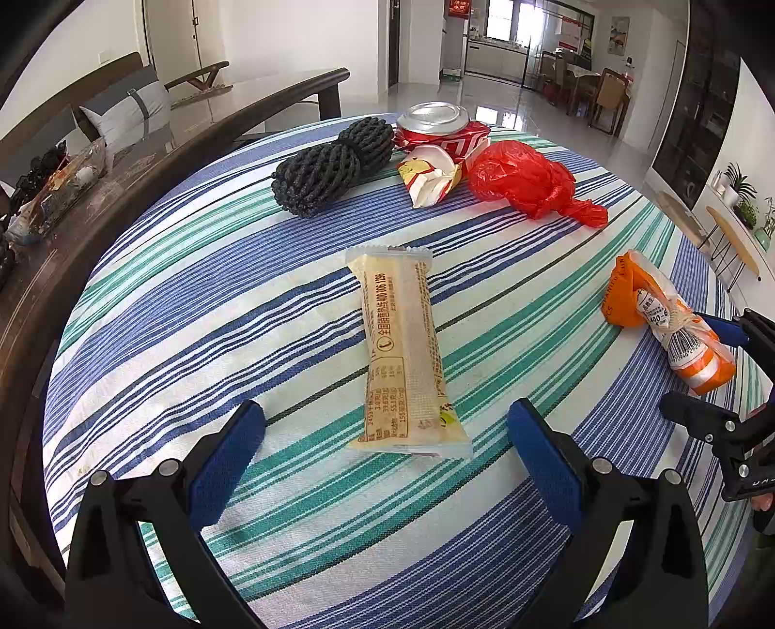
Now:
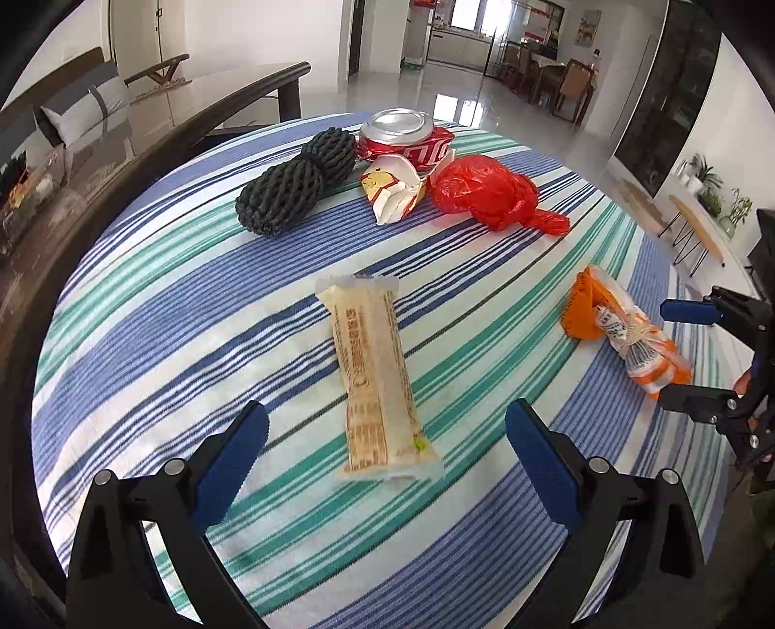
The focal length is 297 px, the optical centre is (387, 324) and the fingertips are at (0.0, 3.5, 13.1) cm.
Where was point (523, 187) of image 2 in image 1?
[559, 173]
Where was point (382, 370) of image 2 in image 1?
[409, 336]
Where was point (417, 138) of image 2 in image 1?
[453, 128]
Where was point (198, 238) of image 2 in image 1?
[233, 218]
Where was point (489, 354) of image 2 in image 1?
[525, 335]
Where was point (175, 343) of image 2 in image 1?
[200, 310]
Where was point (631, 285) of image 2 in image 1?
[672, 280]
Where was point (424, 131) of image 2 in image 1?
[459, 123]
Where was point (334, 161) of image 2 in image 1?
[371, 147]
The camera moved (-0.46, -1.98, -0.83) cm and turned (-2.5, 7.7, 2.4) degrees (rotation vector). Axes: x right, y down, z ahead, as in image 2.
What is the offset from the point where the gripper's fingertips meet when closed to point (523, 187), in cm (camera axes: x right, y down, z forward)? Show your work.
In image 1: (559, 173)
Lens distortion: too large to triangulate
Depth by eye ≈ 18.5 cm
Right of the camera ≈ 10.1 cm
Down from the camera ≈ -10.1 cm
Offset = (right, down, depth) − fingertips = (10.1, -10.1, 18.5) − (0.0, 3.5, 13.1) = (10.1, -13.6, 5.4) cm
Between the fingers? no
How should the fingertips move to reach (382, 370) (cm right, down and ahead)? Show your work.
In image 1: (409, 336)
Lens distortion: small
Corrected for the turn = (409, 336) rotated by (2.5, -7.7, -2.4) degrees = (369, 323)
Shift in y = 323 − 370 = -47 px
Pixels from centre = 323 − 324 = -1 px
Depth = (focal length × move down − pixels from centre × move ahead) / shift = (297 × (-1.98) − (-1) × (-0.83)) / (-47) = (-588.06 − 0.83) / (-47) = -588.89 / (-47) = 12.5 cm
Right of the camera = (x − centre x) × depth / focal length = (382 − 387) × 12.5 / 297 = -0.2 cm
Down from the camera = (y − centre y) × depth / focal length = (370 − 324) × 12.5 / 297 = 1.9 cm
Offset = (right, down, depth) − fingertips = (-0.2, 1.9, 12.5) − (0.0, 3.5, 13.1) = (-0.2, -1.6, -0.6) cm
Between the fingers? maybe
